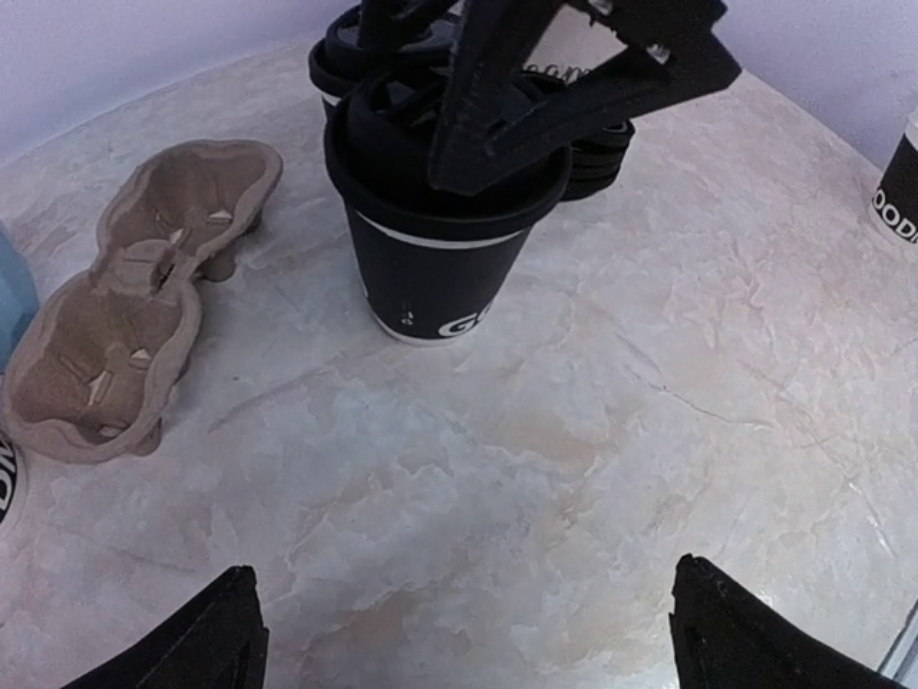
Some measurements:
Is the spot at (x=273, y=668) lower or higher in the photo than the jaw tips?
Lower.
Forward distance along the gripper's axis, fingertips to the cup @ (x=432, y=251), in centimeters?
10.3 cm.
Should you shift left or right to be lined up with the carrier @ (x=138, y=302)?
Left.
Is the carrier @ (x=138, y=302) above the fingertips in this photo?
Yes.
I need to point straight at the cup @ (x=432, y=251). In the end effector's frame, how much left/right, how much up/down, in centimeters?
1.0 cm to the left, 4.1 cm up.
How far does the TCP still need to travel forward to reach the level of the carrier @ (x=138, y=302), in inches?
5.5 in.
